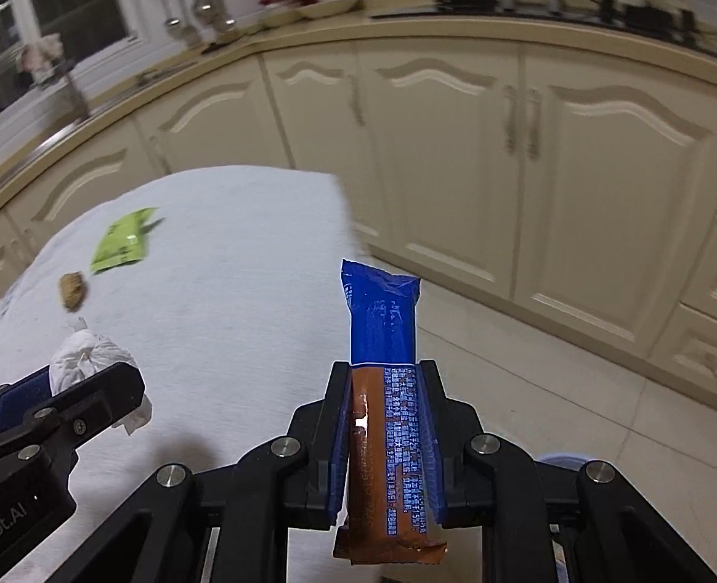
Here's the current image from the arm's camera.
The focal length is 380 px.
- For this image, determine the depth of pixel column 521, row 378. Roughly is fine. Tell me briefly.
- 88 centimetres from the camera.
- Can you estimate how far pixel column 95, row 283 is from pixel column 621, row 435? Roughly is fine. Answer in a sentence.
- I'd say 102 centimetres.
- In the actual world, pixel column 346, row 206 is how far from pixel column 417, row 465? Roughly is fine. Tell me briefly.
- Looks like 21 centimetres.
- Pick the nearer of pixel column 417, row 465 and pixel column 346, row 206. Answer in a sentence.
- I'd say pixel column 417, row 465.
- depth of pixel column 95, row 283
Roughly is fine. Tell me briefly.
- About 31 centimetres from the camera.
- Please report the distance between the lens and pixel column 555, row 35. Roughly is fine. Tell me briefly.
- Roughly 43 centimetres.
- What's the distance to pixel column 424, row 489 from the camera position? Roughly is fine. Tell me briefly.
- 9 centimetres from the camera.
